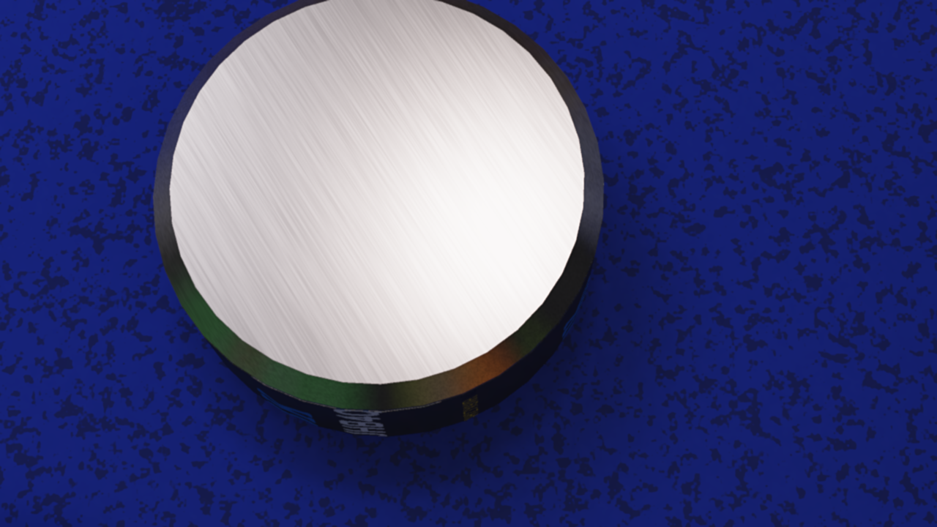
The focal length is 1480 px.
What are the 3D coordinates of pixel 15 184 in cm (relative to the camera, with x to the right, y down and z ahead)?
(-9.6, -1.7, 31.3)

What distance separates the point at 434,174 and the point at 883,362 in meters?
0.101

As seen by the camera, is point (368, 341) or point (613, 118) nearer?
point (368, 341)

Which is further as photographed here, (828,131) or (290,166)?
(828,131)

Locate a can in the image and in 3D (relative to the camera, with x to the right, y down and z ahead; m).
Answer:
(381, 210), at (-0.016, -0.010, 0.273)

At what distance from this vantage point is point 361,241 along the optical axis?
271 mm

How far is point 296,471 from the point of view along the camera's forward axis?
0.965 ft

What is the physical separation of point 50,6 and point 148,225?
56mm

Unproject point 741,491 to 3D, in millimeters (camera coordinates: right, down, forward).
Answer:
(54, 45, 292)

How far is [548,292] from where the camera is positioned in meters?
0.268

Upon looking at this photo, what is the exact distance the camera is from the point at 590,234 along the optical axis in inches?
10.77

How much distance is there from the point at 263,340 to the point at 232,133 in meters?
0.041

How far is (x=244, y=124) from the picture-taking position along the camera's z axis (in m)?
0.278

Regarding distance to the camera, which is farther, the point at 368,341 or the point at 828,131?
the point at 828,131

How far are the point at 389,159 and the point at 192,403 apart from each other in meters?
0.067

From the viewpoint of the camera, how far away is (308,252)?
0.271 m

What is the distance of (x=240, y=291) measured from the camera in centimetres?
26.9

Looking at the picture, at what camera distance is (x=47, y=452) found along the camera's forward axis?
296mm
